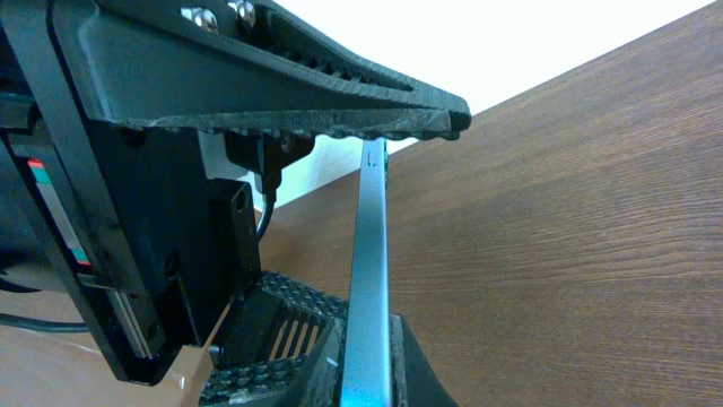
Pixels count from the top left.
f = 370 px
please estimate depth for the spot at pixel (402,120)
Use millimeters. Its depth is about 84 mm.
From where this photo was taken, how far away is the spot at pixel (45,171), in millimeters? Roughly 80 mm.
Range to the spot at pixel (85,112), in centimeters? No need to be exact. Around 7 cm.
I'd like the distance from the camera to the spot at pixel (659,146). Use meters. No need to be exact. Approximately 0.29 m.
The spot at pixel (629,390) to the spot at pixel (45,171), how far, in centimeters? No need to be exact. Roughly 30 cm in a straight line.
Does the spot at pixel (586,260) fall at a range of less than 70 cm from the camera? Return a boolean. true
